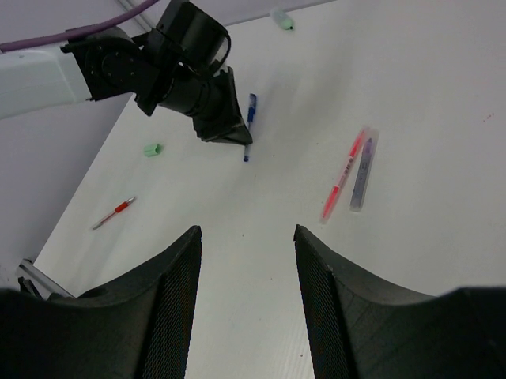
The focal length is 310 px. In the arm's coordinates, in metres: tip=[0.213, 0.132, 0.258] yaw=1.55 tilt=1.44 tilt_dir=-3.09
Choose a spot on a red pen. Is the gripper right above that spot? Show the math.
Red pen: pixel (334, 193)
Spot straight below the gripper: (362, 313)
Error right in the image: about -0.005 m
Error up in the image: about 0.151 m
Image right, in the arm's axes = (cos(yaw), sin(yaw)) = (cos(1.55), sin(1.55)) = (0.021, 1.000)
Image up, in the arm's axes = (-sin(yaw), cos(yaw)) = (-1.000, 0.021)
Move = error right * image right + error up * image up = -0.005 * (0.021, 1.000) + 0.151 * (-1.000, 0.021) = (-0.151, -0.002) m
New position = tip + move = (0.213, 0.132) + (-0.151, -0.002) = (0.062, 0.130) m
Distance to move = sqrt((-0.151)^2 + (-0.002)^2) = 0.151 m
Lined up (within 0.02 m)? 0.151 >= 0.02, so no
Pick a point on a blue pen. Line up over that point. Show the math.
Blue pen: pixel (251, 110)
Spot straight below the gripper: (362, 313)
Error right in the image: about -0.125 m
Error up in the image: about 0.362 m
Image right, in the arm's axes = (cos(yaw), sin(yaw)) = (cos(1.55), sin(1.55)) = (0.021, 1.000)
Image up, in the arm's axes = (-sin(yaw), cos(yaw)) = (-1.000, 0.021)
Move = error right * image right + error up * image up = -0.125 * (0.021, 1.000) + 0.362 * (-1.000, 0.021) = (-0.365, -0.117) m
New position = tip + move = (0.213, 0.132) + (-0.365, -0.117) = (-0.152, 0.015) m
Distance to move = sqrt((-0.365)^2 + (-0.117)^2) = 0.383 m
Lined up before moving (within 0.02 m)? 0.383 >= 0.02, so no
